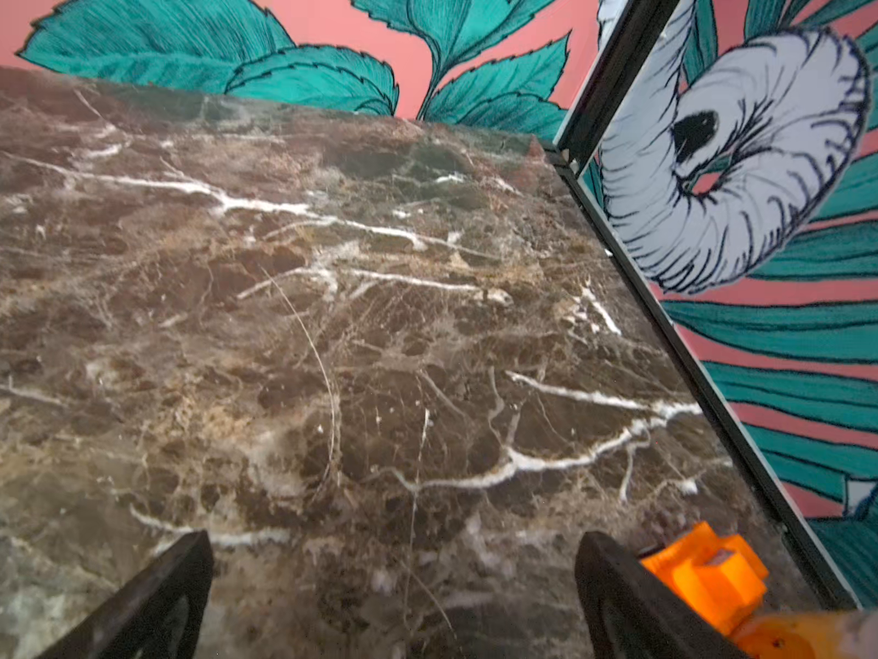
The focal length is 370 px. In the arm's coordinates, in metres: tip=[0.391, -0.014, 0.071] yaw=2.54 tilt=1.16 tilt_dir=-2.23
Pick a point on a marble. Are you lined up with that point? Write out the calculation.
Marble: at (287, 328)
Going straight down, the gripper lands at: (365, 590)
Gap right in the image ≈ -0.048 m
Gap up in the image ≈ 0.112 m
Image right, in the arm's axes = (cos(yaw), sin(yaw)) = (cos(2.54), sin(2.54)) = (-0.824, 0.566)
Image up, in the arm's axes = (-sin(yaw), cos(yaw)) = (-0.566, -0.824)
Move = gap right × image right + gap up × image up = -0.048 × (-0.824, 0.566) + 0.112 × (-0.566, -0.824) = (-0.024, -0.119) m
New position = tip + move = (0.391, -0.014) + (-0.024, -0.119) = (0.367, -0.133) m
Length of the move = √((-0.024)² + (-0.119)²) = 0.121 m
Lined up (within 0.02 m)? 0.121 ≥ 0.02, so no
